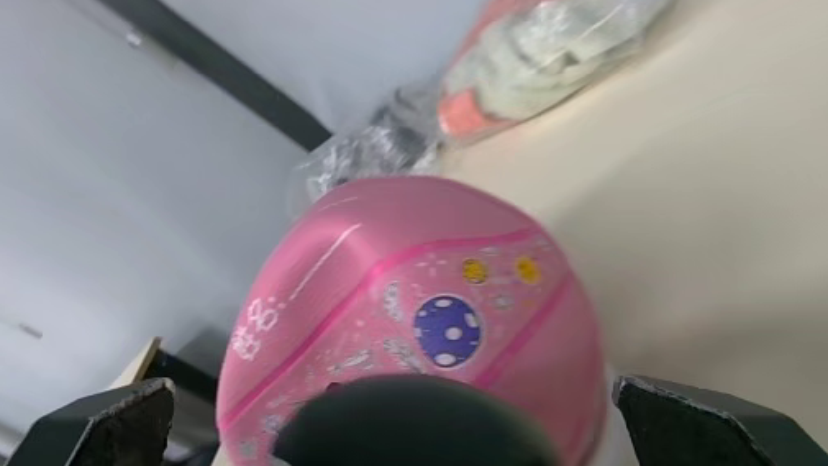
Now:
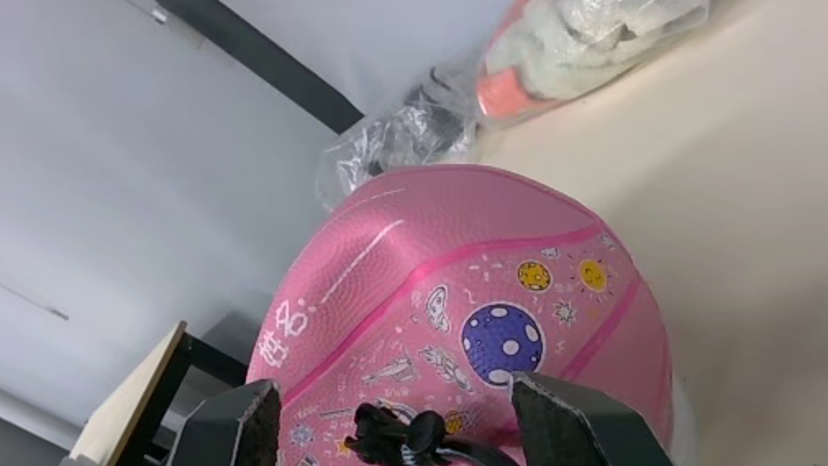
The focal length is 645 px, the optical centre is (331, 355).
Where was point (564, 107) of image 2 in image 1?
[518, 127]
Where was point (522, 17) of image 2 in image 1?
[478, 43]
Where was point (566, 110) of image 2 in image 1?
[519, 130]
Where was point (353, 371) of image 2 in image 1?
[319, 363]
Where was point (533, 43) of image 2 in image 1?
[488, 67]
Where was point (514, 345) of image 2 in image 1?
[456, 331]
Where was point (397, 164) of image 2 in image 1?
[362, 178]
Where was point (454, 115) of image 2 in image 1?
[418, 134]
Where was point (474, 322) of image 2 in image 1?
[423, 312]
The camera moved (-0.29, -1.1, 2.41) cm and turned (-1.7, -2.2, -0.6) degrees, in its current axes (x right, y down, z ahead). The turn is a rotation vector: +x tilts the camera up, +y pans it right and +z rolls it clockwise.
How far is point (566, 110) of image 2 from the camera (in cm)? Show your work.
Match in image 1: (519, 130)
Lens distortion: small
With the camera's turn undone = (519, 130) rotated by (1.7, 2.2, 0.6) degrees = (551, 108)
Parallax in x = 551 - 566 = -15 px
Pixels from centre = 551 - 331 = 220 px
Depth = (focal length · move right - pixels from centre · move ahead) / parallax = (645 · (-0.29) - 220 · 2.41) / (-15) = (-187.05 - 530.2) / (-15) = -717.25 / (-15) = 47.8 cm
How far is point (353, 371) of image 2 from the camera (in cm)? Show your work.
Match in image 1: (319, 363)
Lens distortion: small
With the camera's turn undone = (319, 363) rotated by (1.7, 2.2, 0.6) degrees = (344, 344)
Parallax in y = 344 - 371 = -27 px
Pixels from centre = 344 - 355 = -11 px
Depth = (focal length · move down - pixels from centre · move ahead) / parallax = (645 · (-1.1) - (-11) · 2.41) / (-27) = (-709.5 - (-26.51)) / (-27) = -682.99 / (-27) = 25.3 cm
